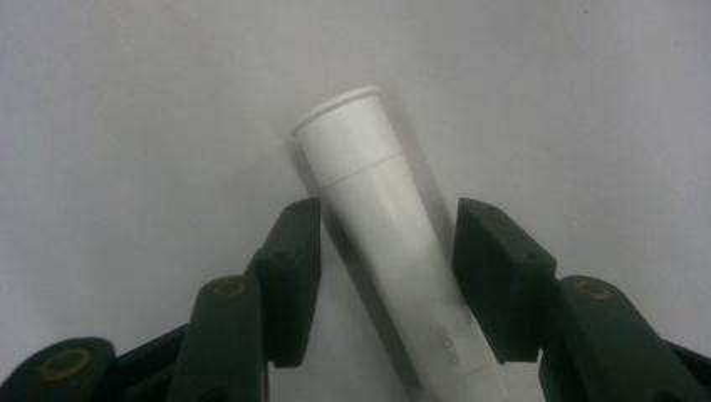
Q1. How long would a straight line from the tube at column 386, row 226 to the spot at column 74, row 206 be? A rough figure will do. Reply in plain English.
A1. It comes to 10 cm.

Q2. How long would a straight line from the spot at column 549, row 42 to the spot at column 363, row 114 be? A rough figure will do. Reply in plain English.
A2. It comes to 8 cm.

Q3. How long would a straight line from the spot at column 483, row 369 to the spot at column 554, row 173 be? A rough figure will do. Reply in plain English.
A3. It comes to 7 cm.

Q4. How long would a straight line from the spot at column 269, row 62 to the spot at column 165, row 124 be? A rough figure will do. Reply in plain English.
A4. It comes to 4 cm.

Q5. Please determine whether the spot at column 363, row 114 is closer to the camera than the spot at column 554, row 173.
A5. Yes.

